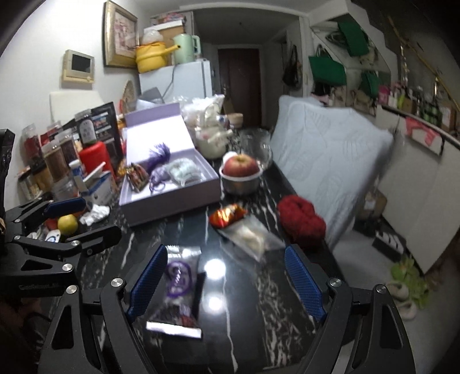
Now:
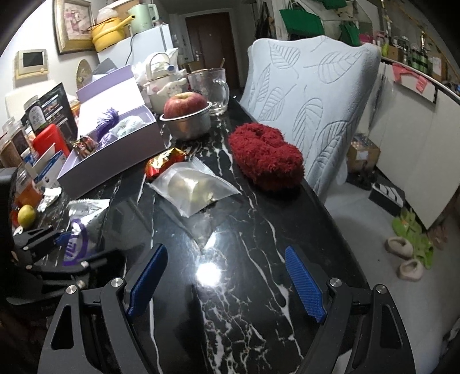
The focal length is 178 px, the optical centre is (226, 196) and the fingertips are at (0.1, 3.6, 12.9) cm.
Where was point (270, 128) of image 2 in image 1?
[307, 203]
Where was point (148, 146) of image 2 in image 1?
[209, 196]
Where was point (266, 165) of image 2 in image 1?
[305, 232]
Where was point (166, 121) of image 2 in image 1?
[227, 179]
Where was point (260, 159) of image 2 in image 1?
[302, 227]
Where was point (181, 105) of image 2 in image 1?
[241, 169]
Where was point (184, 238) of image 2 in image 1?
[241, 272]
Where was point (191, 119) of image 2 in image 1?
[247, 181]
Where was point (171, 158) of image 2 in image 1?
[236, 214]
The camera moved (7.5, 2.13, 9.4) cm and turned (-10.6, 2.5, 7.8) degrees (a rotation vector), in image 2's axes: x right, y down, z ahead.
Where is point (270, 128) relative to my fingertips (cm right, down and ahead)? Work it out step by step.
Same point in image 1: (307, 203)
Lens distortion: too large to triangulate
Estimated depth ≈ 20.6 cm
Right of the camera ≈ 5.6 cm
Down from the camera ≈ -8.5 cm
Offset = (right, down, depth) − fingertips = (5.6, -8.5, 20.6) − (0.1, 3.6, 12.9) = (5.5, -12.1, 7.7) cm
Between the fingers? no
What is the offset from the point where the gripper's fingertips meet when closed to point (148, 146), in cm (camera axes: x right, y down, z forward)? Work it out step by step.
Same point in image 1: (209, 196)
Lens distortion: too large to triangulate
Estimated depth ≈ 27.9 cm
Right of the camera ≈ -13.5 cm
Down from the camera ≈ -8.6 cm
Offset = (right, down, depth) − fingertips = (-13.5, -8.6, 27.9) − (0.1, 3.6, 12.9) = (-13.6, -12.2, 15.0) cm
Between the fingers? no
